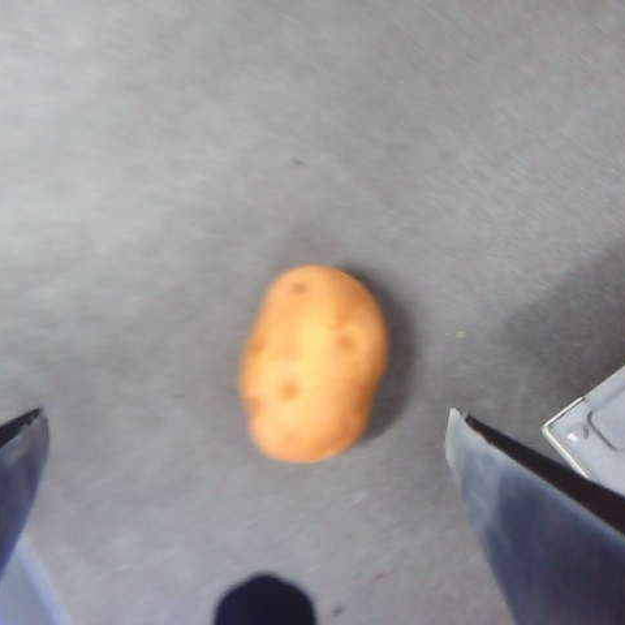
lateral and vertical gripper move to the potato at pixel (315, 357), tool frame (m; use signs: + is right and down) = [0.03, 0.04]
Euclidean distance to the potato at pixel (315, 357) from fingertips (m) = 0.12
